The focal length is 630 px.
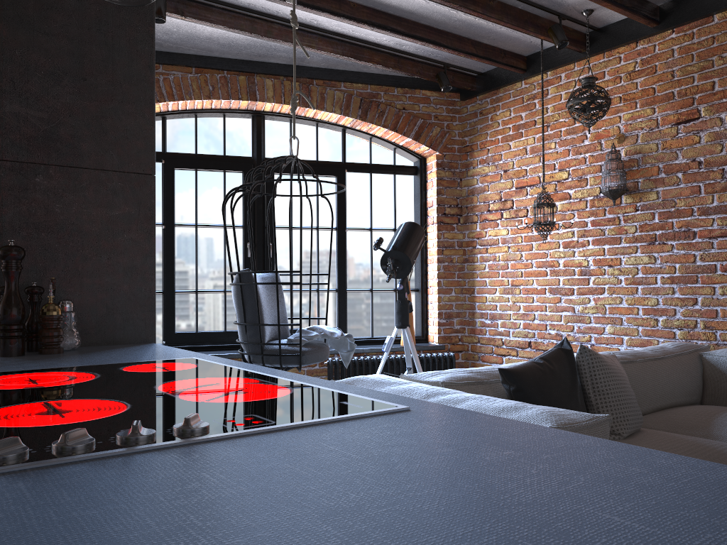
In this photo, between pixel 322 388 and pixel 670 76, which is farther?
pixel 670 76

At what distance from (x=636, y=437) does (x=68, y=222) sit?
7.12ft

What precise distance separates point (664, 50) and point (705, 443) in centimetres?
259

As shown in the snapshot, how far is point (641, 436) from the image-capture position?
8.16ft

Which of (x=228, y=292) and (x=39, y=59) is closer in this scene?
(x=39, y=59)

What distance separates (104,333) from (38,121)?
61 cm

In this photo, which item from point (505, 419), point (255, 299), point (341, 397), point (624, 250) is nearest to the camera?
point (505, 419)

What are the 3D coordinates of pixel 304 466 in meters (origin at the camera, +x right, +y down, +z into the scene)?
(-0.05, 0.17, 0.56)

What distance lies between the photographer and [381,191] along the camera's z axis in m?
43.0

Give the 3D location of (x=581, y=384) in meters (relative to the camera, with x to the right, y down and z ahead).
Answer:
(0.89, 0.44, 2.56)

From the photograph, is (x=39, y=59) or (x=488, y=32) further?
(x=488, y=32)

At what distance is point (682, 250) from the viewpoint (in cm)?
382

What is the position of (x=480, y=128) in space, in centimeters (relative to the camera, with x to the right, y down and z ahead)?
(96, -121, 516)

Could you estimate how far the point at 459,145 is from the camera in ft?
17.5

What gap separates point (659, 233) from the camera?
3.93 m

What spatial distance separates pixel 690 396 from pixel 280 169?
2.40m

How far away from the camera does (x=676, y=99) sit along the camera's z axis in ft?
12.6

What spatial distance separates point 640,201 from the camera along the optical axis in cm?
403

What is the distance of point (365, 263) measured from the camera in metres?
42.9

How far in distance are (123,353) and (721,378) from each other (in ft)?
9.90

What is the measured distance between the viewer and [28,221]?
1682 mm

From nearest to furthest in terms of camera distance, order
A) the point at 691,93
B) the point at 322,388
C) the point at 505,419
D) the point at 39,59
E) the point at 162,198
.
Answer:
the point at 505,419
the point at 322,388
the point at 39,59
the point at 691,93
the point at 162,198

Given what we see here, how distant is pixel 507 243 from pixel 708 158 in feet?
5.23
